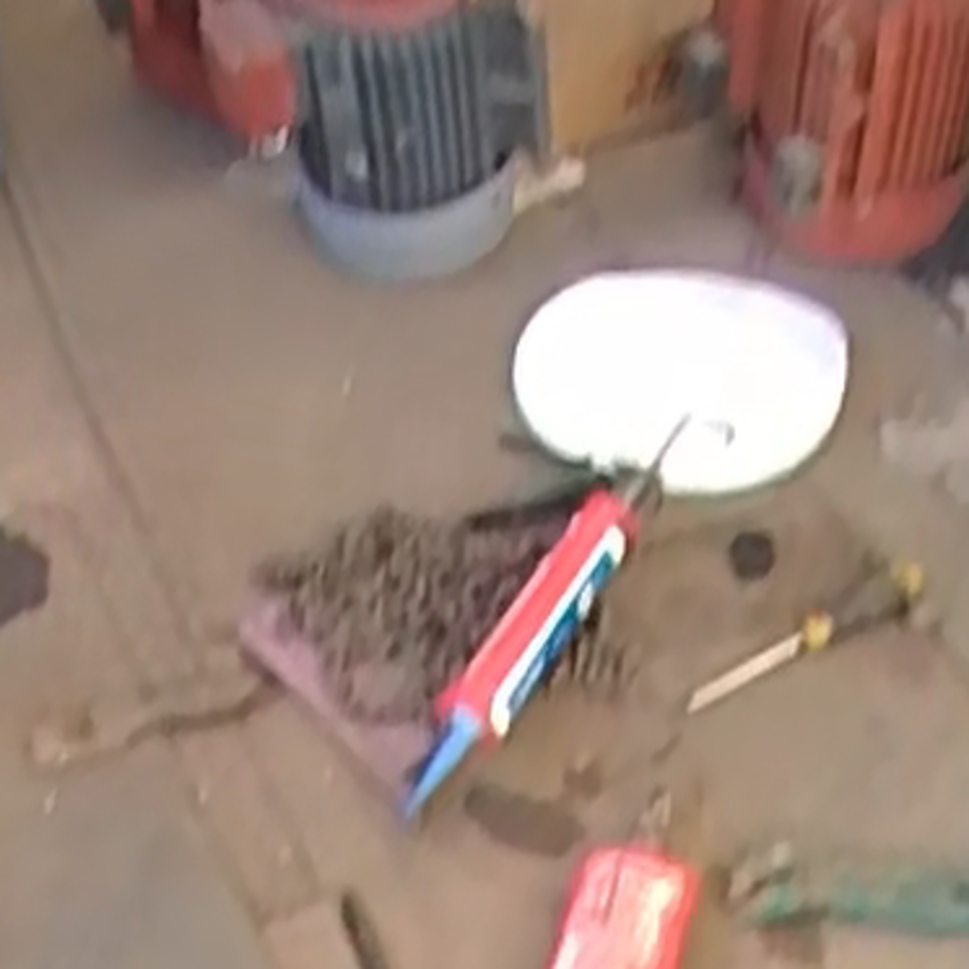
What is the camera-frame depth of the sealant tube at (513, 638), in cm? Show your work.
Opposite edges: (632, 499), (403, 810)
Actual size parallel to the image plane ≈ 29.5 cm
Size in the image = √((632 - 403)² + (810 - 499)²) = 386 px
Focal length ≈ 2000 px
Depth = focal length · actual size / size in the image = 2000 · 29.5 / 386 = 152.8 cm
